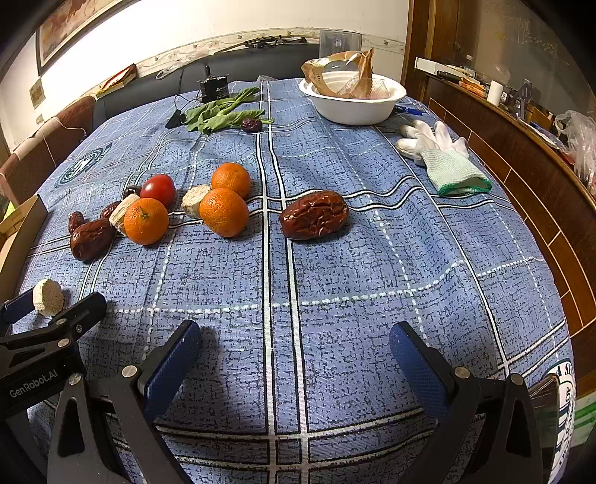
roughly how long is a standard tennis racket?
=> about 27 inches, or 69 cm
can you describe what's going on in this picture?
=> a robot's black grippers reach over a table covered with a blue cloth with pale lines. fruit and other small items are scattered on it, with leafy greens, a white bowl and a pair of gloves further back. there's a cluttered wooden counter or shelf along the right side.
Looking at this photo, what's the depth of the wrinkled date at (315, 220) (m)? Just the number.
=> 0.14
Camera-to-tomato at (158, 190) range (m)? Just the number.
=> 0.16
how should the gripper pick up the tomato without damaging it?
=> gently, with a light squeeze
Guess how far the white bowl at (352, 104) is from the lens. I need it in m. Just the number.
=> 0.22
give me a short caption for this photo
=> robot grippers over a blue tablecloth scattered with fruit and odds and ends.
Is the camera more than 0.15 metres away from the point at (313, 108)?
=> Yes.
